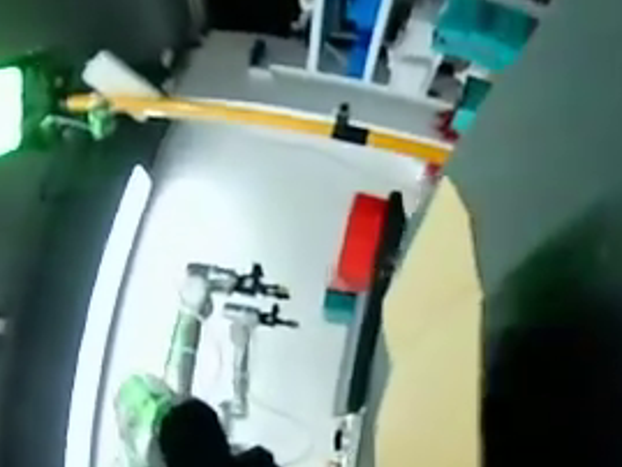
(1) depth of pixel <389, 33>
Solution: The camera is 125.5 in from pixel <389, 33>.
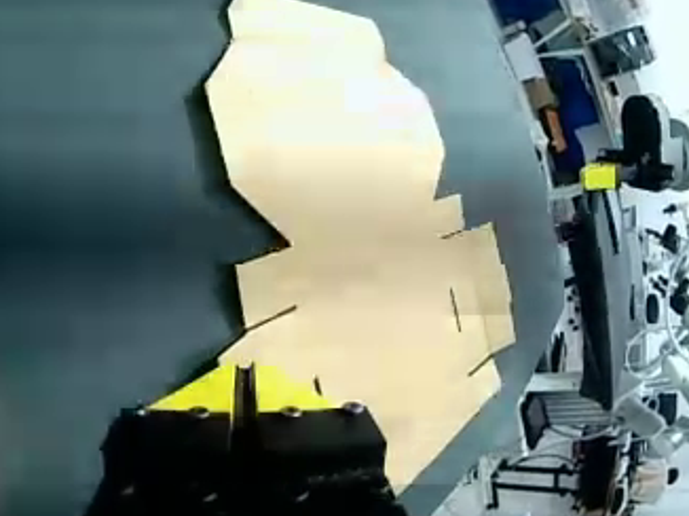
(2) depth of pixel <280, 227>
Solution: The camera is 10.4 in from pixel <280, 227>.
